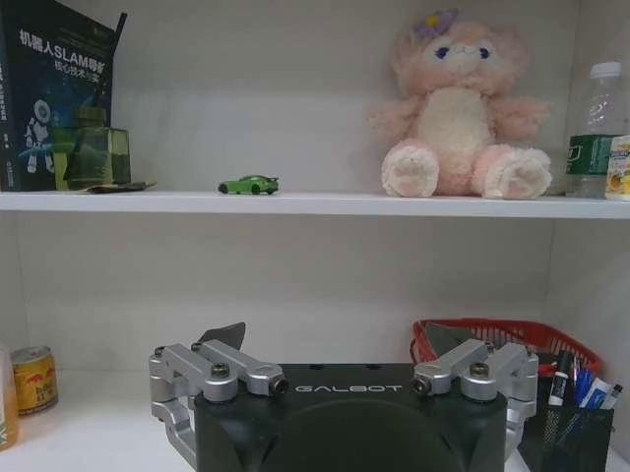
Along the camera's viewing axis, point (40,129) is 52 cm out.
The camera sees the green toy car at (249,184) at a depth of 49 cm.
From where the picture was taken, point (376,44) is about 63 cm away.
